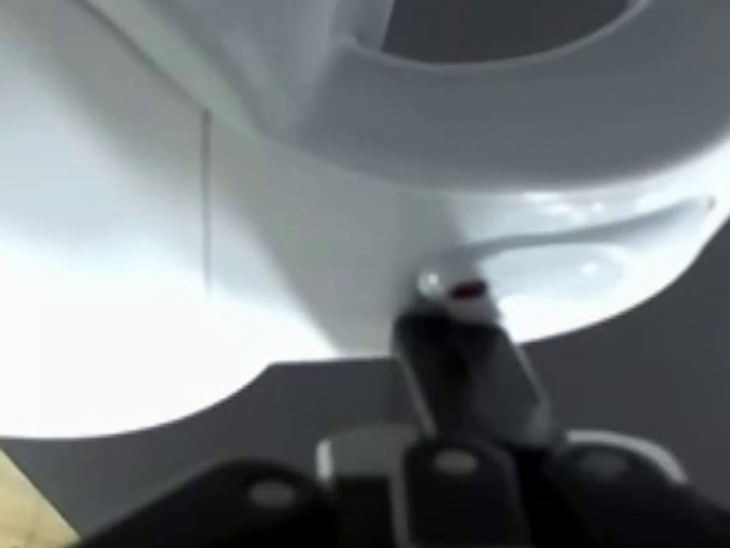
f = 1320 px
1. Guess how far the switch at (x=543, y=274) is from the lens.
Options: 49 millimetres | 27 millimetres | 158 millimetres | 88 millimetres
158 millimetres
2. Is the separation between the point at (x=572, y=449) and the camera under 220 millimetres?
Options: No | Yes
Yes
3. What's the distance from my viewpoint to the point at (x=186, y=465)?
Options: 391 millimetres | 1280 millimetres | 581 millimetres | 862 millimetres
581 millimetres
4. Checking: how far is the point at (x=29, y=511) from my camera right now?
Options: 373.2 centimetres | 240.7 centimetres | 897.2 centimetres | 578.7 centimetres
240.7 centimetres
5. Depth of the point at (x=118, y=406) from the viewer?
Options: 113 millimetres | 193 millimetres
193 millimetres
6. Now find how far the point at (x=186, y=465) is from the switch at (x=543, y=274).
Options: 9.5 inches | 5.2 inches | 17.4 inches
17.4 inches
